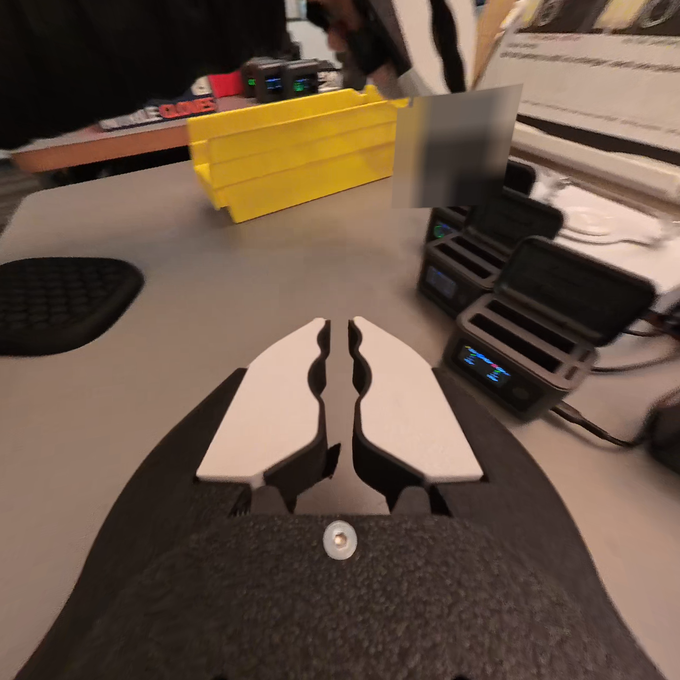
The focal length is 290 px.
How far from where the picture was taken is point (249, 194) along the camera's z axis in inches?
14.59

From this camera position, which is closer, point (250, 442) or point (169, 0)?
point (250, 442)

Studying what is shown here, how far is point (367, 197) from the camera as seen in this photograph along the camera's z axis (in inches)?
16.78

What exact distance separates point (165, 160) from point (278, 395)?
28.38 inches

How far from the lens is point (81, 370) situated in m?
0.243

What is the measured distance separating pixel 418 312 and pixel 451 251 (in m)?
0.060

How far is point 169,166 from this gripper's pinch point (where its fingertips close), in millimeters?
616

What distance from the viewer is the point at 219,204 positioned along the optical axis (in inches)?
14.20

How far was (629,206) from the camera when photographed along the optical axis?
378 mm

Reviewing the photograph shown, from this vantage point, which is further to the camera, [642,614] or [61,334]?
[61,334]

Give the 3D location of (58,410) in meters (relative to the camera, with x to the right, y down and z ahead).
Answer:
(-0.216, 0.054, 0.219)

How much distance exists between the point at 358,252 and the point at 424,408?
0.931 feet

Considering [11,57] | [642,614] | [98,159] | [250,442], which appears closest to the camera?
[250,442]

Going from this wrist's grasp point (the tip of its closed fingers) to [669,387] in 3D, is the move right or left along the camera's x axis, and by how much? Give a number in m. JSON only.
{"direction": "right", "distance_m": 0.239}

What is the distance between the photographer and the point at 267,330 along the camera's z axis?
0.860 feet

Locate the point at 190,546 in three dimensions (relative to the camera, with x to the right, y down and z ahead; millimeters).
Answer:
(-25, 35, 49)

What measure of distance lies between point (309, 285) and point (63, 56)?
0.775ft

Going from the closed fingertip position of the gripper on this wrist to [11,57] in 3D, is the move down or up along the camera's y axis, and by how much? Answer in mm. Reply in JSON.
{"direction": "up", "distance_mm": 181}

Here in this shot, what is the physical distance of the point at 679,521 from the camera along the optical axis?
156mm

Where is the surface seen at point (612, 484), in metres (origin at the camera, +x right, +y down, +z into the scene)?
(0.161, 0.086, 0.169)

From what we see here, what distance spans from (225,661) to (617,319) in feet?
0.733

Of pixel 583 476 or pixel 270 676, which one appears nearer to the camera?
pixel 270 676

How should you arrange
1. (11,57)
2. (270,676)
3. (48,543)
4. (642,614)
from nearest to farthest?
(270,676) < (642,614) < (48,543) < (11,57)

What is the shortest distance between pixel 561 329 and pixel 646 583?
0.439 ft

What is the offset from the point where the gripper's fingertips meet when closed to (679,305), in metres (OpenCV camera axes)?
(0.279, -0.020, 0.090)

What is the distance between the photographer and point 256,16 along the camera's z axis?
210 millimetres

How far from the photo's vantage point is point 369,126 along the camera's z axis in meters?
0.388
